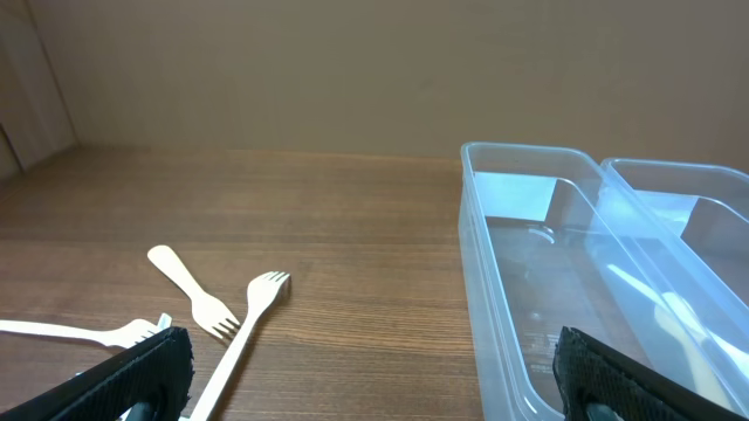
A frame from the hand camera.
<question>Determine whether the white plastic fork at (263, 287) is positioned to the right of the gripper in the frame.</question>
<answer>nope</answer>
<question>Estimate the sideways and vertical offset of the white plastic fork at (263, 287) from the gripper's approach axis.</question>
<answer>left: 98 mm, down: 134 mm</answer>
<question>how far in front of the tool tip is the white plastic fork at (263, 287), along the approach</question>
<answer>approximately 199 mm</answer>
